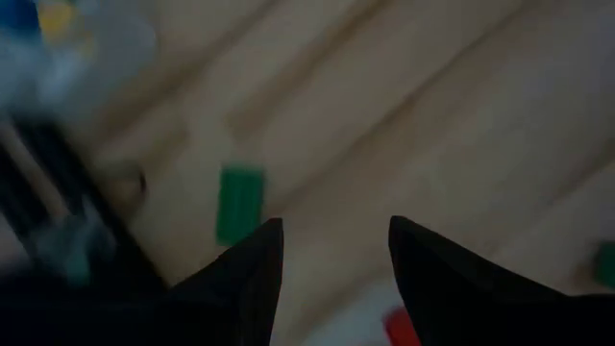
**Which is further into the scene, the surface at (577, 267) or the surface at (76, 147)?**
the surface at (76, 147)

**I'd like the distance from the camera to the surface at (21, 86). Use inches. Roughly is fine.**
10 in

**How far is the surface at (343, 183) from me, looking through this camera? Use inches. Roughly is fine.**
10 in

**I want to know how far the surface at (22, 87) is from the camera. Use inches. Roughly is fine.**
10 in

